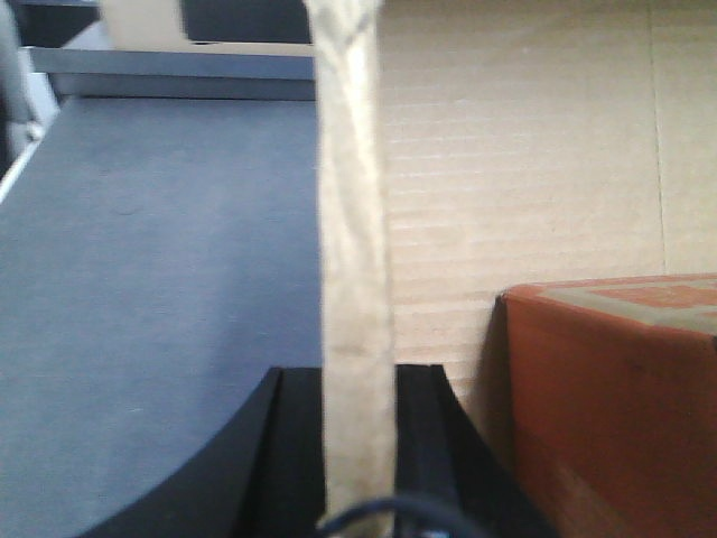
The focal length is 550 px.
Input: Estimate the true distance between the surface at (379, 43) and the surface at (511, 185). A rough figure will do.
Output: 9 cm.
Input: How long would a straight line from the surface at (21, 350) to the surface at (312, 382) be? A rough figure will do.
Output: 55 cm.
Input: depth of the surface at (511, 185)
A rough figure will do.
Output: 25 cm.
